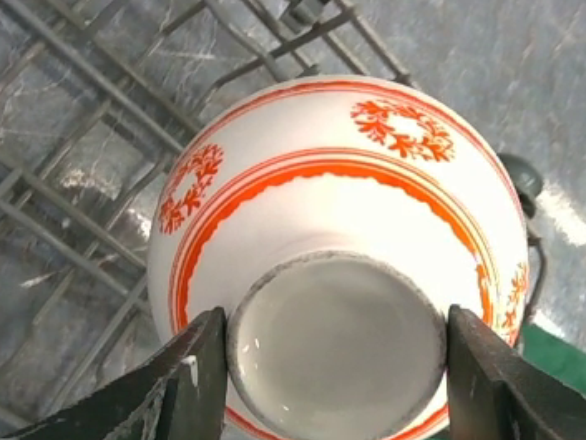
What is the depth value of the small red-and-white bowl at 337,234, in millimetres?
140 millimetres
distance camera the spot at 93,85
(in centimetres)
25.8 centimetres
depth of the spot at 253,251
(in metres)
0.148 metres
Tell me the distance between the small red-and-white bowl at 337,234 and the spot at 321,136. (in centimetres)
2.5 centimetres
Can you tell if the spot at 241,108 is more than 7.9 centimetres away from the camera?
Yes
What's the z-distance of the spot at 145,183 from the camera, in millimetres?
265 millimetres
